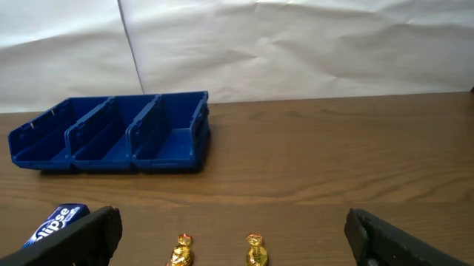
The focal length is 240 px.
The left/right gap between the gripper fingers and the gold-wrapped candy near x=254, y=255 measures 0.7 inches right.
From the look of it, the gold-wrapped candy near x=254, y=255 is 9.9 inches from the camera.
Aligning the fingers with the gold-wrapped candy near x=254, y=255, as seen in the wrist camera, takes a vertical move of 6.1 inches down.
